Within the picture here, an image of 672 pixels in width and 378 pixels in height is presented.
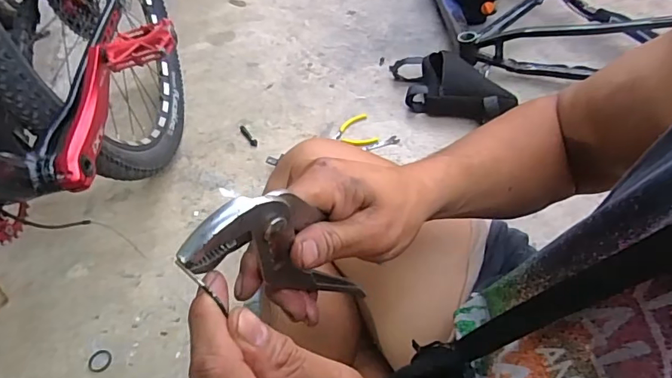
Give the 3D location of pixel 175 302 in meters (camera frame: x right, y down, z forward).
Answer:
(-0.262, 0.186, 0.788)

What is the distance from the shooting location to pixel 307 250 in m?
0.269

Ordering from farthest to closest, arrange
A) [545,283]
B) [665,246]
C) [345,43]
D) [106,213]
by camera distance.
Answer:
1. [345,43]
2. [106,213]
3. [545,283]
4. [665,246]

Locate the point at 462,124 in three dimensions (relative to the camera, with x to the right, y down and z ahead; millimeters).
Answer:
(271, -138, 1034)

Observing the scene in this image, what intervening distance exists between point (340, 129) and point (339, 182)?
2.513 ft

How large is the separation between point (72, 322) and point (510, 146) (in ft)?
2.380

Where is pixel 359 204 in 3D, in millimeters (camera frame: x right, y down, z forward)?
(14, 9, 294)

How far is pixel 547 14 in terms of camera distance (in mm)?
1283

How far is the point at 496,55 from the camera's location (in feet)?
3.625

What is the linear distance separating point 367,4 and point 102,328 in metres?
1.135

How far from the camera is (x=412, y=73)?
1.136m

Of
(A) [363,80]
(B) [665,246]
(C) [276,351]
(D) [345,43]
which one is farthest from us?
(D) [345,43]

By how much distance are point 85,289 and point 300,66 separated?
720mm

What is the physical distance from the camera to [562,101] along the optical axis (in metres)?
0.445

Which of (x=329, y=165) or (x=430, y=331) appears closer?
(x=329, y=165)

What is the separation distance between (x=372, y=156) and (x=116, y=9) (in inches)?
18.78

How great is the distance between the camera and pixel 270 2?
1.498 meters

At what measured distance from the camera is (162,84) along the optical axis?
1.090 m

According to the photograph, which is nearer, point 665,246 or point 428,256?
point 665,246

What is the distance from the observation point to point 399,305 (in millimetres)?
514

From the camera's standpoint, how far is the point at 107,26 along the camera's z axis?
0.734 m

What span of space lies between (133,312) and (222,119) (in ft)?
1.607

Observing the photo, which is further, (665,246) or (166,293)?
(166,293)
